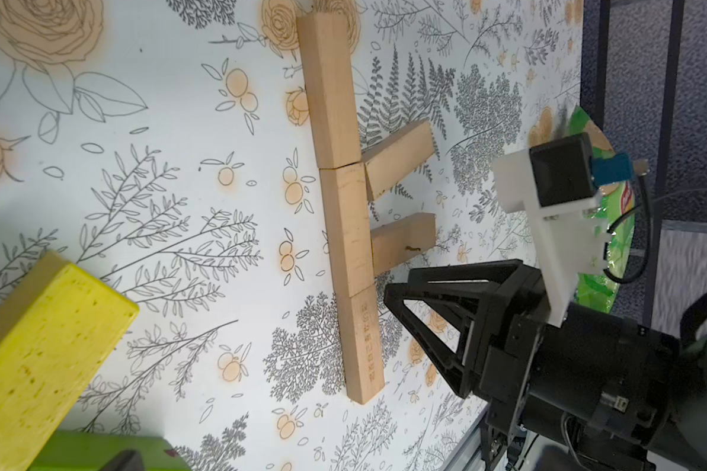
Estimate the tan block at x=329, y=83's real width, not how big it looks in the image. [centimetres] No need to be exact. -> 3cm
